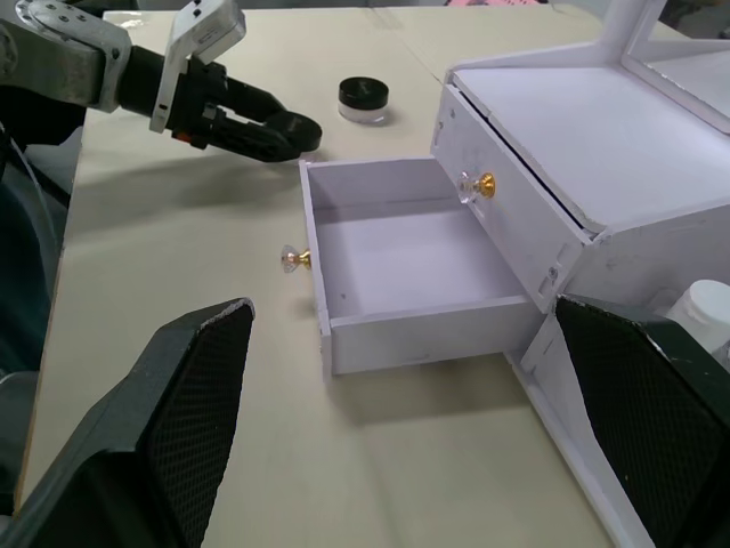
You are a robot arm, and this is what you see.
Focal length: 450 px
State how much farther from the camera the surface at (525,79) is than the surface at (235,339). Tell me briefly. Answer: 190 millimetres, approximately.
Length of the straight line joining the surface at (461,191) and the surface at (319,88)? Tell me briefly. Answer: Best guess: 317 millimetres.
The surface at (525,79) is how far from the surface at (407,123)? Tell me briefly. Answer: It's about 202 millimetres.
